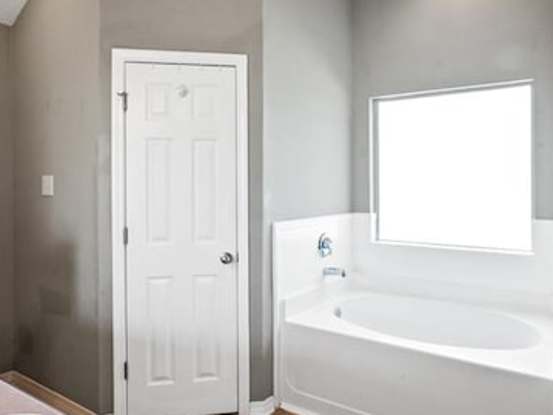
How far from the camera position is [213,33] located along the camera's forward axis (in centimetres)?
224

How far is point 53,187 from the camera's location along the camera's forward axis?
8.36ft

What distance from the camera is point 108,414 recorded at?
7.47ft

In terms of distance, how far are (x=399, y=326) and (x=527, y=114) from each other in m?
1.66

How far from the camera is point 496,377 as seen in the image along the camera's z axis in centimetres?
172

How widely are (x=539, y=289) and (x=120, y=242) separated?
8.17 feet

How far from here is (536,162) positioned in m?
2.42

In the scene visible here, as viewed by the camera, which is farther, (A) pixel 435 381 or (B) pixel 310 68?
(B) pixel 310 68

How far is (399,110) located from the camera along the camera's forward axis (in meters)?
2.99

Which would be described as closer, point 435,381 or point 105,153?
point 435,381

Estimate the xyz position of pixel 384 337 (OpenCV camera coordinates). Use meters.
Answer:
(0.58, 0.68, 2.11)

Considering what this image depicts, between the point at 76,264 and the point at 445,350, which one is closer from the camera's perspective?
the point at 445,350

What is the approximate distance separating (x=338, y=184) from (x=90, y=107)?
169 centimetres

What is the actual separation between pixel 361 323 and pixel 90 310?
67.7 inches

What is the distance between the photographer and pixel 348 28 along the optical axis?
311cm

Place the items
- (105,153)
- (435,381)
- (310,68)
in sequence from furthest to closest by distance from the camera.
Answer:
(310,68) > (105,153) > (435,381)

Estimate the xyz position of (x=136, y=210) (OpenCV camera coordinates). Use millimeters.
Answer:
(-741, 11, 2258)

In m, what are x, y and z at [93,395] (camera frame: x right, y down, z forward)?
(-0.97, 1.01, 2.31)

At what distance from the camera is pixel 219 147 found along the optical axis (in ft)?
7.48

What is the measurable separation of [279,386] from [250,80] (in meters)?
1.78

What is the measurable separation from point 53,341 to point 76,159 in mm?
1103

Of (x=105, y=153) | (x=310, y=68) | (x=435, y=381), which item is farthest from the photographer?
(x=310, y=68)

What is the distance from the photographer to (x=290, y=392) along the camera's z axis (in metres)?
2.39
